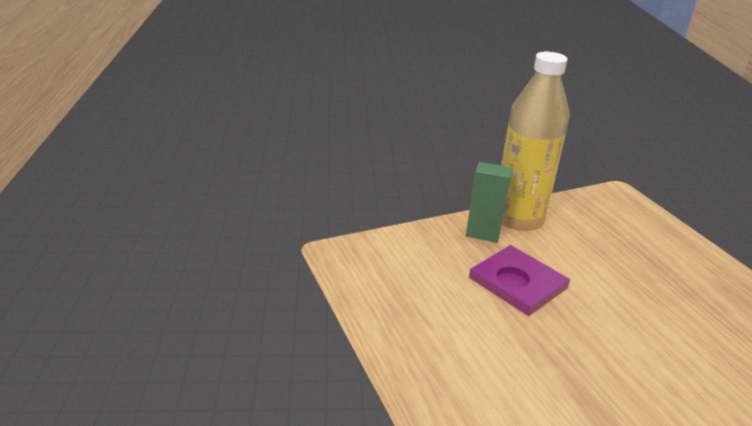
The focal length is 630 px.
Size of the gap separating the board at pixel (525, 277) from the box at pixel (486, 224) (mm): 19
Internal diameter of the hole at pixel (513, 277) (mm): 33
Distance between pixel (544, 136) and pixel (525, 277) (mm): 144
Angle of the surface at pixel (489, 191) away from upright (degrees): 0
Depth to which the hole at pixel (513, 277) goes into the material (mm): 8
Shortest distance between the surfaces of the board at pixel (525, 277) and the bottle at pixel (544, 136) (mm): 47
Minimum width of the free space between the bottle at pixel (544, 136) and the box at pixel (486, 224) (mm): 14
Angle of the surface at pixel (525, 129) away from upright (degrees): 0
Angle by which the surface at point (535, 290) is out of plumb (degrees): 90
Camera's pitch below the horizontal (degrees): 33
